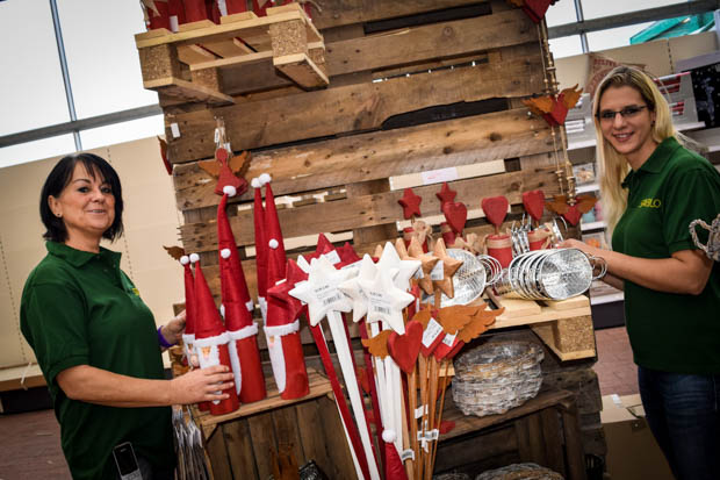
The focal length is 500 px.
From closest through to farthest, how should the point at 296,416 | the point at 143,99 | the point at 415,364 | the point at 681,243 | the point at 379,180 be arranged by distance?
the point at 415,364 → the point at 681,243 → the point at 296,416 → the point at 379,180 → the point at 143,99

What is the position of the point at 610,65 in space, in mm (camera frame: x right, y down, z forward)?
(2746, -1911, 5480)

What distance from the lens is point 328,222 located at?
2.26 metres

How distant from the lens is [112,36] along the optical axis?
6.13m

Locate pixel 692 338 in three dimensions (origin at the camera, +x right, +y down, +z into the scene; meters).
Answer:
(1.04, 0.31, 1.57)

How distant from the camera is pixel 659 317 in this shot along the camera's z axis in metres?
1.64

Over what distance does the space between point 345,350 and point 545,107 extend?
138cm

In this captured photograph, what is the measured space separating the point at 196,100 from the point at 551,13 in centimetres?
493

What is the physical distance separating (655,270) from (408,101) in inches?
47.4

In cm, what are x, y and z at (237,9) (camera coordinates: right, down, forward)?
(-41, -77, 168)

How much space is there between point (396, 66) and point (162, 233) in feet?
14.5

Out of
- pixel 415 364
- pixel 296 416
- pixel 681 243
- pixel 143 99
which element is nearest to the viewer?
pixel 415 364

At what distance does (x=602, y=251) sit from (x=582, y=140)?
13.9 feet

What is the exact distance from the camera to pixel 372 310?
116 centimetres

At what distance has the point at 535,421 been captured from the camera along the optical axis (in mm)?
1981

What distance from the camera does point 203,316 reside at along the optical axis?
164 centimetres

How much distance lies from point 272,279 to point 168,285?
463cm

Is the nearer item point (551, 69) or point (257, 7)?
point (257, 7)

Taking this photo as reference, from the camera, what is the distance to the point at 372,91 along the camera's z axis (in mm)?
2223

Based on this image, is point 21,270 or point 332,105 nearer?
point 332,105

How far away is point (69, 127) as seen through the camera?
20.4ft

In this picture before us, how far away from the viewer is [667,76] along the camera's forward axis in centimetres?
549

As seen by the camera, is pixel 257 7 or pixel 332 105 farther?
pixel 332 105
